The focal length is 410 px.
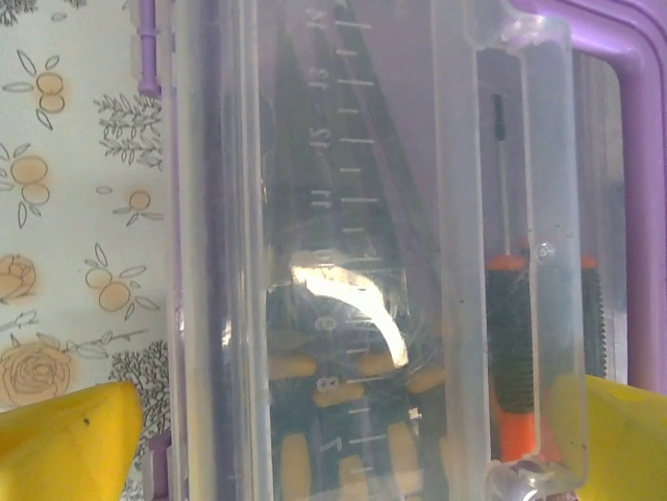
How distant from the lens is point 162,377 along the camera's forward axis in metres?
0.177

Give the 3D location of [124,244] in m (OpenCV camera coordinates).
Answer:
(-0.091, -0.003, 0.173)

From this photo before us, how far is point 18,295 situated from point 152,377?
6.3 centimetres

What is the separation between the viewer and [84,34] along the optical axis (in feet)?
0.563

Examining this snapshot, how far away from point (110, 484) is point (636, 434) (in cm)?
10.0

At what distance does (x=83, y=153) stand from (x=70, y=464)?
0.139m

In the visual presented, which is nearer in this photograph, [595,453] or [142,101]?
[595,453]

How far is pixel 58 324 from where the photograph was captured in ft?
0.545

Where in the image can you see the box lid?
(344, 156)

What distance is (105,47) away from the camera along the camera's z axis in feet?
0.569

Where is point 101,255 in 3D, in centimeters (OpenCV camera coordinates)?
(-10.0, 0.2, 17.1)

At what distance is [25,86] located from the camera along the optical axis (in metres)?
0.165

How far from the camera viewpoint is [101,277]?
17.1 centimetres

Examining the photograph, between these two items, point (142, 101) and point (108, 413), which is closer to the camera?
point (108, 413)

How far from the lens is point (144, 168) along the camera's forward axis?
0.576 feet

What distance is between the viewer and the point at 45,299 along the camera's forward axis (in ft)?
0.542
